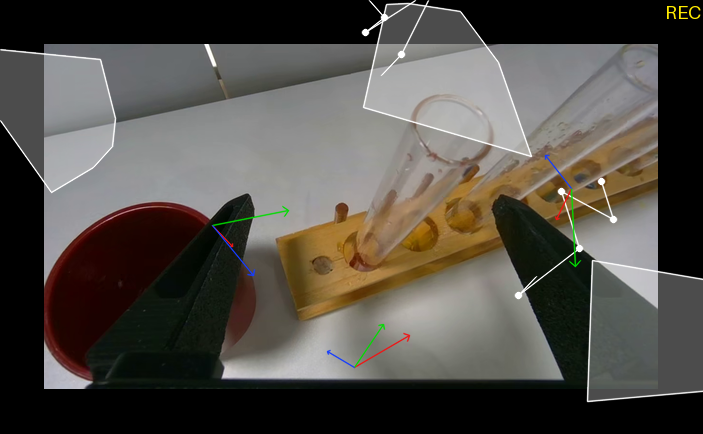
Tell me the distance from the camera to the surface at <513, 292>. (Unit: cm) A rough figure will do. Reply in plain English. The surface at <513, 292> sits 25 centimetres from the camera.
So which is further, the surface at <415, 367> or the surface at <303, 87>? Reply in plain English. Measured from the camera, the farther of the surface at <415, 367> and the surface at <303, 87> is the surface at <303, 87>.
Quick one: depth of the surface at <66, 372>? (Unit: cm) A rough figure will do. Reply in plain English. Judging by eye, the surface at <66, 372> is 21 centimetres from the camera.
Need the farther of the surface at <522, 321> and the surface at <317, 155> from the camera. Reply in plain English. Of the surface at <522, 321> and the surface at <317, 155>, the one with the larger depth is the surface at <317, 155>.
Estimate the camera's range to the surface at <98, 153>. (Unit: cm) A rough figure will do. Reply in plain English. The surface at <98, 153> has a depth from the camera of 27 centimetres.
